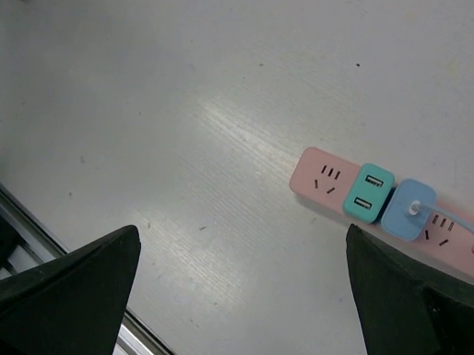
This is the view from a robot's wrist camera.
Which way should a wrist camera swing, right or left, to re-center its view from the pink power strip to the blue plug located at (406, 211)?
right
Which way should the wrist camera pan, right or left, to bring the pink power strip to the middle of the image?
right
